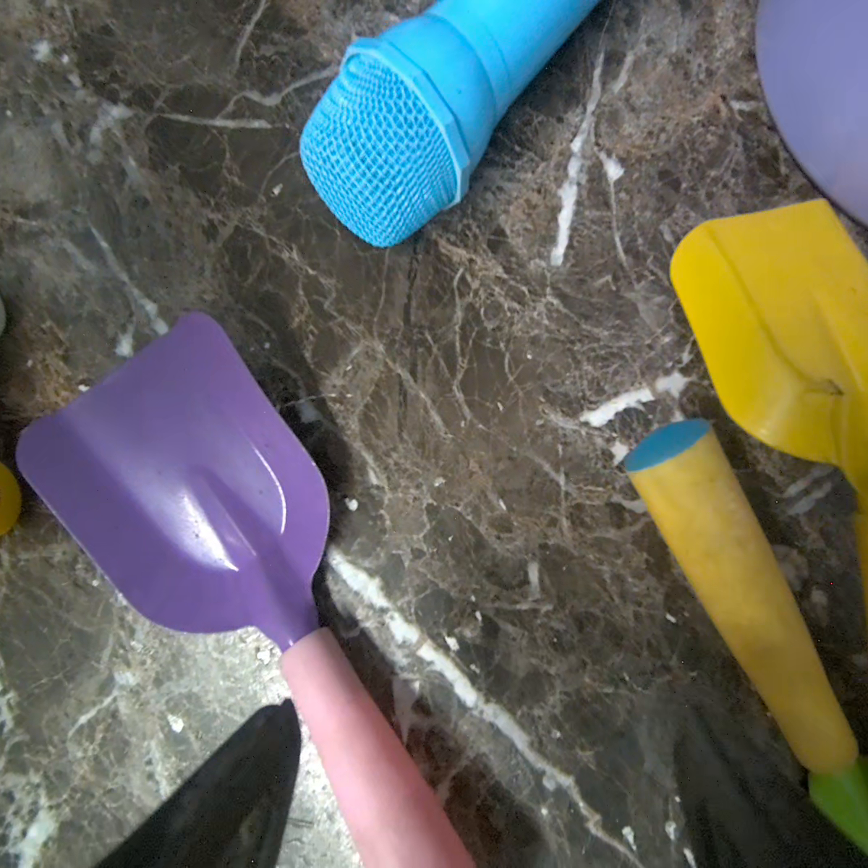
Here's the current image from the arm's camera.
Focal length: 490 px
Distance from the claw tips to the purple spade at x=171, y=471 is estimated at 127 mm.
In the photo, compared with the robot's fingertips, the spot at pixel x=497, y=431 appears higher.
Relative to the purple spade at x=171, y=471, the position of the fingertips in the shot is lower.
